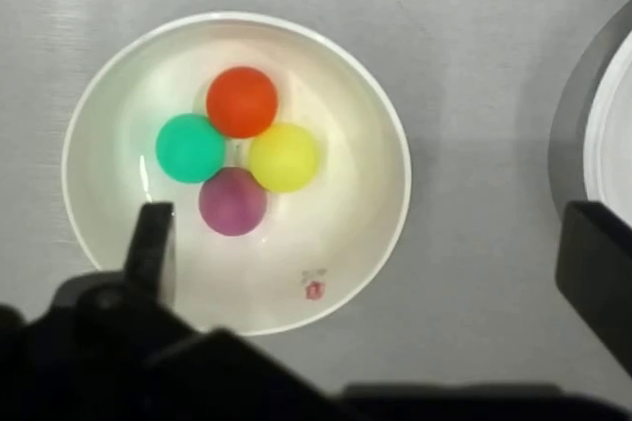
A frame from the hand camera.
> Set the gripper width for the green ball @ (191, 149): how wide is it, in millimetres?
37 mm.
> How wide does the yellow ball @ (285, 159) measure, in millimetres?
39 mm.
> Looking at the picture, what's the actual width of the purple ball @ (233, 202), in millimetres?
36 mm.
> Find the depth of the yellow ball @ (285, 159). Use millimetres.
388 mm.
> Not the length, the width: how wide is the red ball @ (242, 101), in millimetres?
39 mm.
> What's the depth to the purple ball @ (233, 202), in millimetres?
400 mm.
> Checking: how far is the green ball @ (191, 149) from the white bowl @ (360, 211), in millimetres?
97 mm.
